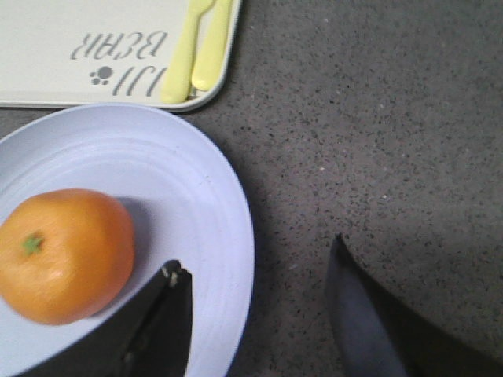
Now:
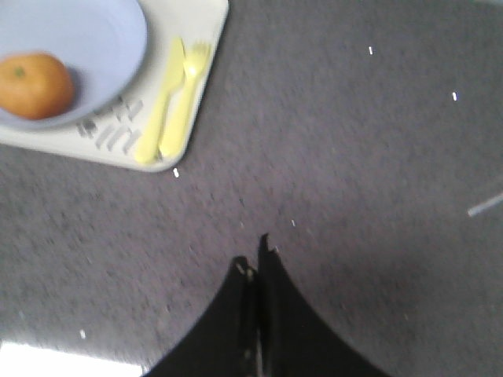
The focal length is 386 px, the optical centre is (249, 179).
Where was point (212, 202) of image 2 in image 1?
[273, 141]
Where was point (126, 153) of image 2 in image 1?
[149, 95]
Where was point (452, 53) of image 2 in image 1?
out of view
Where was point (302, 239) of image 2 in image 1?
[419, 176]
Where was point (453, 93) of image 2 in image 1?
out of view
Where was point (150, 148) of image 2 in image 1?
[180, 84]
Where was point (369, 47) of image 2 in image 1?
out of view
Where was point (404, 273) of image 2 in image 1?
out of view
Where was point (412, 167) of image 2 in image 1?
out of view
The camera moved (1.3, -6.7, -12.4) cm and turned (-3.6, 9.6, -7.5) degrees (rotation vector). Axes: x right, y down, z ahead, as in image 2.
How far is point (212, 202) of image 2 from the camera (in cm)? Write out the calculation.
In image 1: (273, 141)
Lens distortion: small
Corrected for the turn = (273, 141) rotated by (3.6, -9.6, 7.5) degrees = (215, 115)
Disparity in y = 115 − 202 = -87 px
Pixels from centre = 115 − 179 = -64 px
Depth = (focal length × move down − pixels from centre × move ahead) / disparity = (386 × (-6.7) − (-64) × (-12.4)) / (-87) = (-2586.2 − 793.6) / (-87) = -3379.8 / (-87) = 38.8 cm
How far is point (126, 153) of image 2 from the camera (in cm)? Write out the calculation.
In image 1: (149, 95)
Lens distortion: small
Corrected for the turn = (149, 95) rotated by (3.6, -9.6, 7.5) degrees = (89, 46)
Disparity in y = 46 − 153 = -107 px
Pixels from centre = 46 − 179 = -133 px
Depth = (focal length × move down − pixels from centre × move ahead) / disparity = (386 × (-6.7) − (-133) × (-12.4)) / (-107) = (-2586.2 − 1649.2) / (-107) = -4235.4 / (-107) = 39.6 cm
